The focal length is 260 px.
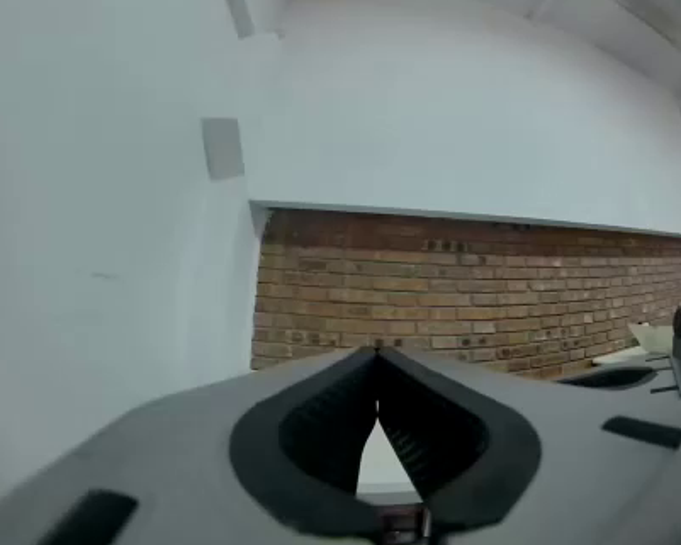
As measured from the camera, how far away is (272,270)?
1067 millimetres

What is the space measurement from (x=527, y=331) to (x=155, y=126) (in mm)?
1582

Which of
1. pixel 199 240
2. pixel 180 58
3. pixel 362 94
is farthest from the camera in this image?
pixel 362 94

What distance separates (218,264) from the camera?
0.866 meters

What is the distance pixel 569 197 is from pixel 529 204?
27.1 centimetres

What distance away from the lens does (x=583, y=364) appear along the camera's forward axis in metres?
0.961

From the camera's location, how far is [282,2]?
3.177ft

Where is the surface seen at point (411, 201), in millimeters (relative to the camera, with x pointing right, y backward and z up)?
(269, -914, 267)

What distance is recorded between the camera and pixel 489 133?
922mm

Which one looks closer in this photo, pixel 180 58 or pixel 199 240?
pixel 180 58

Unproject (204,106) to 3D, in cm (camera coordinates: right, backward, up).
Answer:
(-50.6, -75.0, 56.8)

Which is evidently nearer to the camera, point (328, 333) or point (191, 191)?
point (191, 191)

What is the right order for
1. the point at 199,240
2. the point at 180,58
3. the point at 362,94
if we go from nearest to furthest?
the point at 180,58 < the point at 199,240 < the point at 362,94

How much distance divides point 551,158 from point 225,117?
143.0 cm

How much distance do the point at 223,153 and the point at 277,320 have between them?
670mm

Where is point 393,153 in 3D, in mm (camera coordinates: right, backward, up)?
(205, -926, 470)

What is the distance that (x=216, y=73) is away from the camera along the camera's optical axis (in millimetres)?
761

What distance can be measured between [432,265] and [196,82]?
1144 mm

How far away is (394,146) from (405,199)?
23.2cm

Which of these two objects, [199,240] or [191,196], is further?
[199,240]

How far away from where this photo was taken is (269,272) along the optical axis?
3.497 feet

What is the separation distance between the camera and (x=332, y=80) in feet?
3.153

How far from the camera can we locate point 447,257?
41.01 inches
